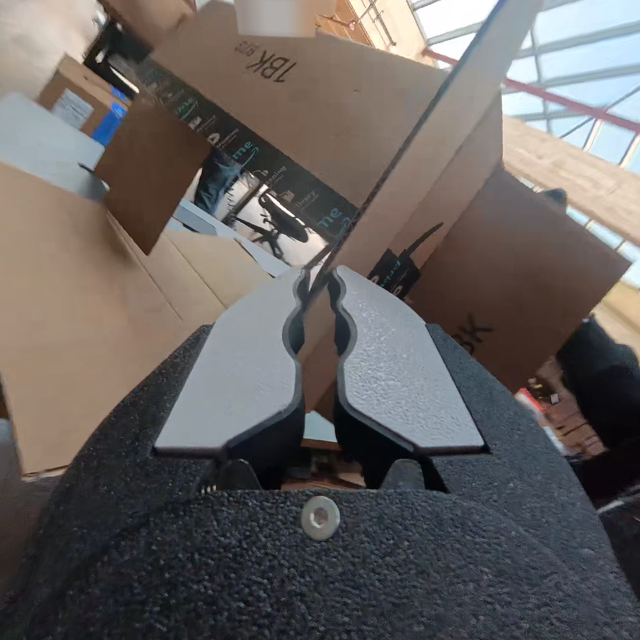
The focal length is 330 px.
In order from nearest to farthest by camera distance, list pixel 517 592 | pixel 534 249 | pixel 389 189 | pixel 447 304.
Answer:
pixel 517 592, pixel 389 189, pixel 534 249, pixel 447 304

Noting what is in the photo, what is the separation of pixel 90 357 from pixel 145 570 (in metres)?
0.423

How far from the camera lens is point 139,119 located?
0.560 metres

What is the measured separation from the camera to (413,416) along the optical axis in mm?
71

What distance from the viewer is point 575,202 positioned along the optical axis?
3.790m

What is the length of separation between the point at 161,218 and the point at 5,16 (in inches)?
145.80

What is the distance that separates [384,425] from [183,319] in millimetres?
533

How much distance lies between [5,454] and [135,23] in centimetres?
178.2

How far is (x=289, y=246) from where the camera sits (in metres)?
4.245

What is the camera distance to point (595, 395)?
1.478 ft

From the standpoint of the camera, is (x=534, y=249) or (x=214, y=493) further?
(x=534, y=249)

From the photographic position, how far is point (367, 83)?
210 mm

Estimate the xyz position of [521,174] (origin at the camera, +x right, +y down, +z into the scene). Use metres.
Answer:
(2.781, -2.020, 4.322)

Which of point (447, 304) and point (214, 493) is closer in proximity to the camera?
point (214, 493)

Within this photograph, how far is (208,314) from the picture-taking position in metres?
0.602

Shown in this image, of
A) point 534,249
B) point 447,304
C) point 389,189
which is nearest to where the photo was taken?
point 389,189

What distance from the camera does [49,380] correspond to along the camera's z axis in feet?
1.128

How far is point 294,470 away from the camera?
2.569ft

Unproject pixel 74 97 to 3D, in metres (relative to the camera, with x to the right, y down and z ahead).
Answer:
(-1.056, -0.967, 1.344)

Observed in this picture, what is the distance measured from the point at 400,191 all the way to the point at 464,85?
0.149 ft

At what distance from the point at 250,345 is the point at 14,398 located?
0.350 meters

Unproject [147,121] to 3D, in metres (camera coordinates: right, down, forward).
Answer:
(-0.300, -0.349, 0.547)

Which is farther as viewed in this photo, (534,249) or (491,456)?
(534,249)
